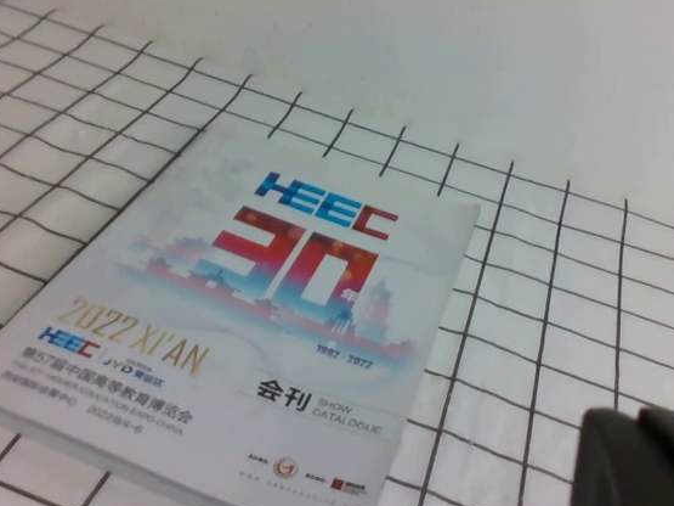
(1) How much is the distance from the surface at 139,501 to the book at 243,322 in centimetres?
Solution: 11.8
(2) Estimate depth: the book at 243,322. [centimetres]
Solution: 42.5
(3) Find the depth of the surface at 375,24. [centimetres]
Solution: 60.5
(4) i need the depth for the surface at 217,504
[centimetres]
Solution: 34.4
